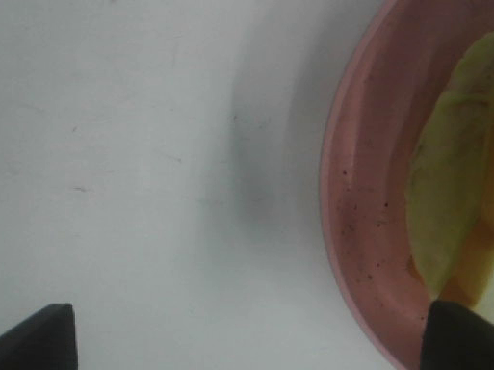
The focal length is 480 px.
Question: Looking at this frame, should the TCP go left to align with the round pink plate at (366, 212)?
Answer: no

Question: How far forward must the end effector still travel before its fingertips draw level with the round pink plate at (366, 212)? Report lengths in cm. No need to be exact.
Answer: 9

